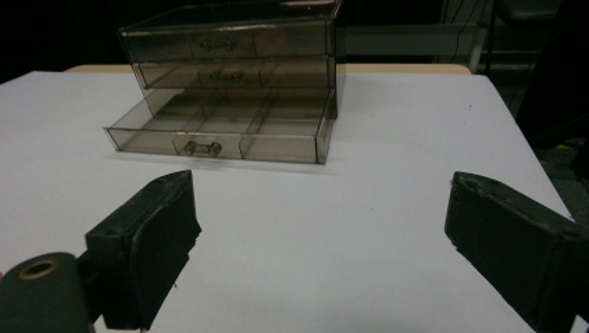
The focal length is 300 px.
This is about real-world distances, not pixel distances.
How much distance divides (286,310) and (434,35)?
1.30m

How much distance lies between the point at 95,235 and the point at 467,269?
0.627 feet

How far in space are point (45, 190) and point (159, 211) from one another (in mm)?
296

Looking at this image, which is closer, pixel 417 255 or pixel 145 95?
pixel 417 255

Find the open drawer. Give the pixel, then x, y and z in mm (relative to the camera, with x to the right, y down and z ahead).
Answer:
[214, 136], at (-73, -27, 278)

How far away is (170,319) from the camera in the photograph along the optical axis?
0.17 metres

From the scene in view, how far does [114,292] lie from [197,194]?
0.658 feet

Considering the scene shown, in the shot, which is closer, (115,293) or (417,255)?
(115,293)

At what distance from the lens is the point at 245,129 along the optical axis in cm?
33.2

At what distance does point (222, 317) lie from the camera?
17.1cm

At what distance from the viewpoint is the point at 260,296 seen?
179mm

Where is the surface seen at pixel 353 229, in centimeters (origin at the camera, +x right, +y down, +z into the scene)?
(4.2, 4.5, 21.2)

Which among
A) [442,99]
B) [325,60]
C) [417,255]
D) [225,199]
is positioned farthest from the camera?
[442,99]

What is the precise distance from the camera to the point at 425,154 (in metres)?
0.27

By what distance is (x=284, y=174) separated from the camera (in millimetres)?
268

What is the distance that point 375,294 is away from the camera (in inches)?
6.79

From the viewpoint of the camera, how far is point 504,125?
290 millimetres

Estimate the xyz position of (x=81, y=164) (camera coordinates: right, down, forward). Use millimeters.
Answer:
(-223, -2, 314)
